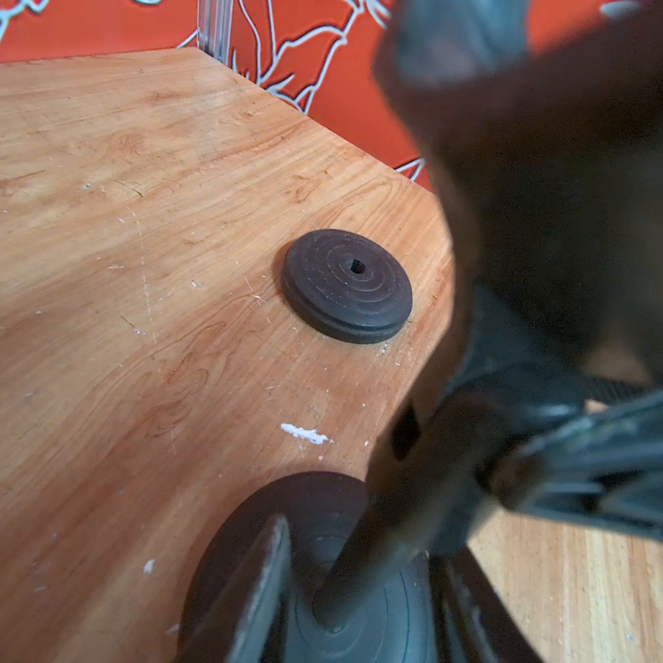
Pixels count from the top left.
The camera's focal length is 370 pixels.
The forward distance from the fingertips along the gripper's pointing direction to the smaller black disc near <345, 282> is 8.1 in.
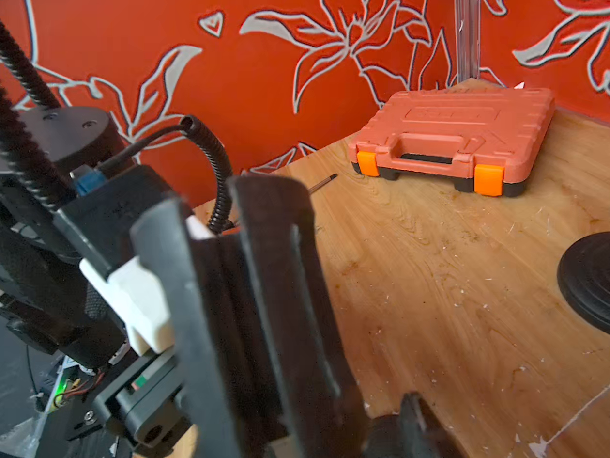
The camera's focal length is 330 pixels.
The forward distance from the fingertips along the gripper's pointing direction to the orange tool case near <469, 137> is 15.5 in.
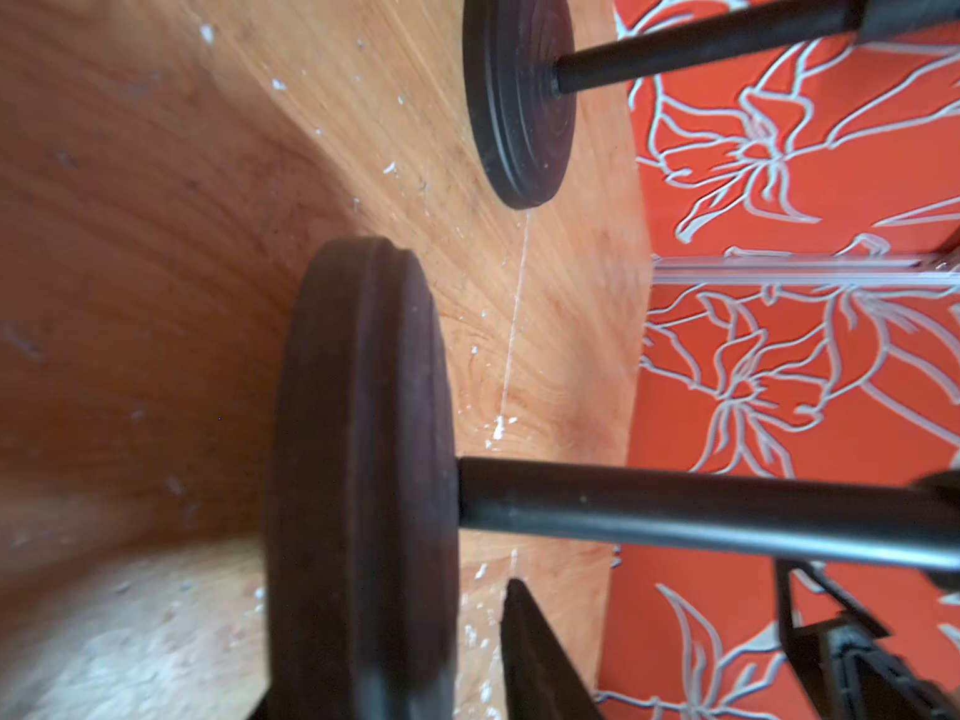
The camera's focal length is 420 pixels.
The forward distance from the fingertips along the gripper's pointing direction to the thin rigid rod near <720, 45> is 5.8 in.
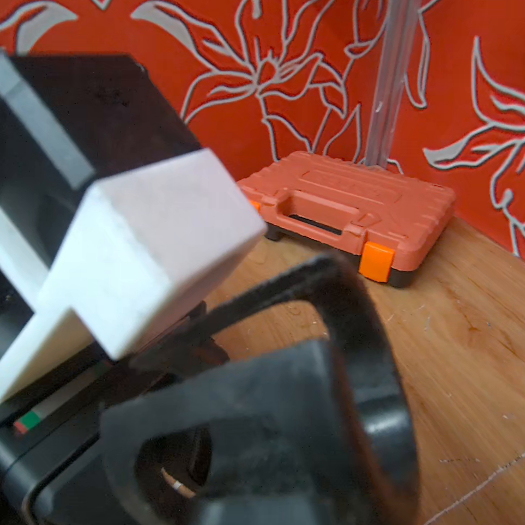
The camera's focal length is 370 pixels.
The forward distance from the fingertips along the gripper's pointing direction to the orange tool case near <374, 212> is 15.5 in.
